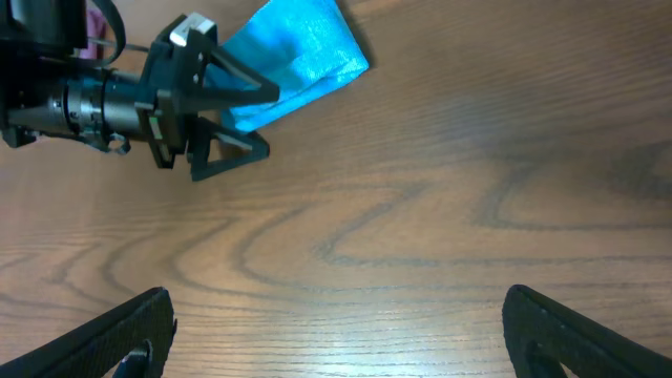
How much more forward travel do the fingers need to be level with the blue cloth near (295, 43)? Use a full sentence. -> Looking down the gripper's axis, the fingertips are behind the blue cloth near (295, 43) by 11.2 inches.
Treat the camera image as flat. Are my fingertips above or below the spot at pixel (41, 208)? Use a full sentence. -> In the camera image, the fingertips are below the spot at pixel (41, 208).
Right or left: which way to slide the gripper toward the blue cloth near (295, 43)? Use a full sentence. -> With the gripper as reference, the blue cloth near (295, 43) sits to the left.
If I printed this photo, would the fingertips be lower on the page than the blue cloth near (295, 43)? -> Yes.
